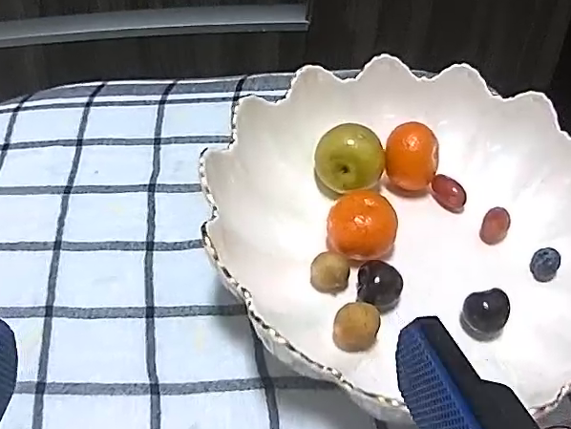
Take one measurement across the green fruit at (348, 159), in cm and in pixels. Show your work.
Actual size: about 4.6 cm
Opposite edges: (314, 159), (384, 159)
Size in pixels = 384 - 314 = 70 px
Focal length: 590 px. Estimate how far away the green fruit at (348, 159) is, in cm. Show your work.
Distance from the camera = focal length * actual size / size in pixels = 590 * 4.6 / 70 = 38.8 cm
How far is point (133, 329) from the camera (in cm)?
32.6
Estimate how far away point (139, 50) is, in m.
0.768
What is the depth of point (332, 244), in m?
0.347
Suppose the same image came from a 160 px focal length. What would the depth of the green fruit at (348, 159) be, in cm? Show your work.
Distance from the camera = focal length * actual size / size in pixels = 160 * 4.6 / 70 = 10.5 cm
